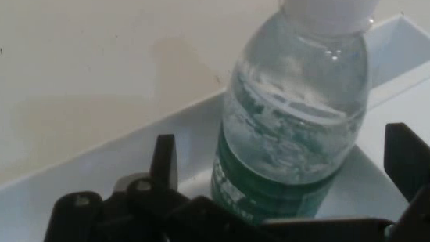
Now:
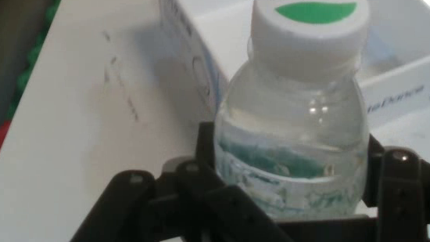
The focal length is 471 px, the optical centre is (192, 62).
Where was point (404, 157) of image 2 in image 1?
on the gripper
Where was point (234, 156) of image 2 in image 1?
moved
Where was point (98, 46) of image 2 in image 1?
out of view
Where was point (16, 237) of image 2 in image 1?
out of view
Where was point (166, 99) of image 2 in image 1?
out of view
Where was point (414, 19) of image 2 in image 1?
out of view
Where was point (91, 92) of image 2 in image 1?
out of view
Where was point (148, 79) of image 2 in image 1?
out of view
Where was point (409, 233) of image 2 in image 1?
on the gripper
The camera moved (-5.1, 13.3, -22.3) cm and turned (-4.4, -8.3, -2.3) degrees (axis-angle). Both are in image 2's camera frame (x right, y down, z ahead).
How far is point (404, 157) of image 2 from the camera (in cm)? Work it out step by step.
Same point in image 1: it moves with the camera, so can't triangulate
Estimated depth ~ 14.1 cm
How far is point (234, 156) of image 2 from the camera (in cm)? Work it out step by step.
Same point in image 1: it moved, so can't triangulate
Estimated depth ~ 15.7 cm
